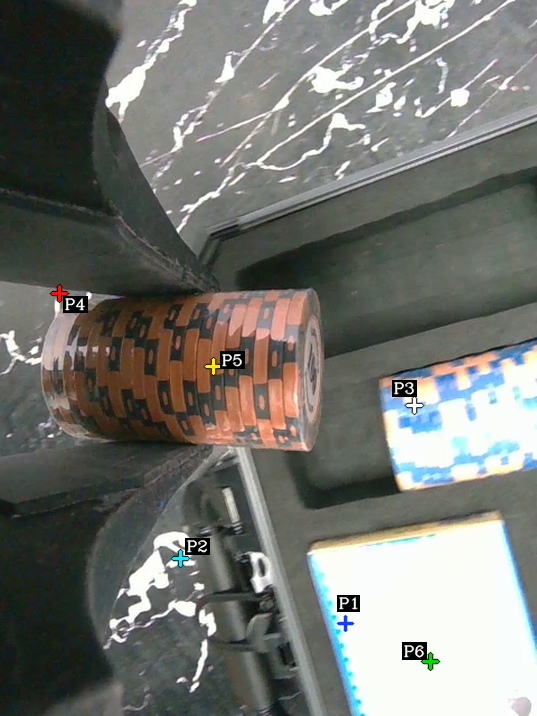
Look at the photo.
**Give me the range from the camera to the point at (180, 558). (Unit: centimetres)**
~25.2cm

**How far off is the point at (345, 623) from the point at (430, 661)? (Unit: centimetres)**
~3.0cm

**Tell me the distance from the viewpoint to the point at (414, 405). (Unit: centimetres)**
~14.8cm

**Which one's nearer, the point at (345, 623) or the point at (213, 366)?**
the point at (213, 366)

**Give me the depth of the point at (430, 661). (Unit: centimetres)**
~15.7cm

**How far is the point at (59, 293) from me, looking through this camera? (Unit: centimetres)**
~26.0cm

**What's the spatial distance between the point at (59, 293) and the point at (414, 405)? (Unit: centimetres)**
~19.9cm

